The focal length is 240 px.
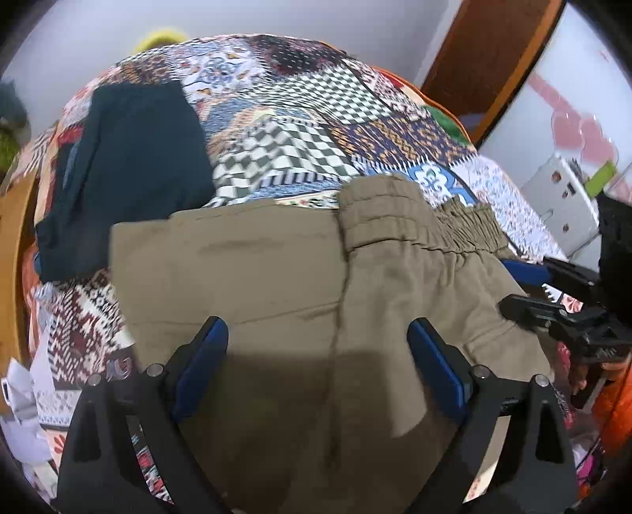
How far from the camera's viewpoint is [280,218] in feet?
0.47

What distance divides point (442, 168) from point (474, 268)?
0.25 metres

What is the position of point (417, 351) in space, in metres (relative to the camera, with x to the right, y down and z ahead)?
(0.043, 0.041, 0.092)

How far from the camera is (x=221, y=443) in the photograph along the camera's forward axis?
0.07 m

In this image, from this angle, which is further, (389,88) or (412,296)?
(389,88)

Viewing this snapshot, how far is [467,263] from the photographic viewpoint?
0.14 metres

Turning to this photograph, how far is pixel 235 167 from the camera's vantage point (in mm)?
224

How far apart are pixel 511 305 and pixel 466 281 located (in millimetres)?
39

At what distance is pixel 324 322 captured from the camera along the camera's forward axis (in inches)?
4.46

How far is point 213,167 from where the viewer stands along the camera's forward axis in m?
0.23

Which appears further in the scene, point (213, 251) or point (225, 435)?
point (213, 251)

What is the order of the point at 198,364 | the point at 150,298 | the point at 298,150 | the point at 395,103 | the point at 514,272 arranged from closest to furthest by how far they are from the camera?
the point at 198,364
the point at 150,298
the point at 514,272
the point at 298,150
the point at 395,103

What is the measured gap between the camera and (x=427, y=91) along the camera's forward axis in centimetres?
170.1

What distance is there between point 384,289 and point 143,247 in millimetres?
131

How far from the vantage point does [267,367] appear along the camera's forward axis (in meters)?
0.10

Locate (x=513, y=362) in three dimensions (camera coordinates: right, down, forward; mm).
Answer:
(115, 63, 97)

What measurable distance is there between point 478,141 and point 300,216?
4.753 ft
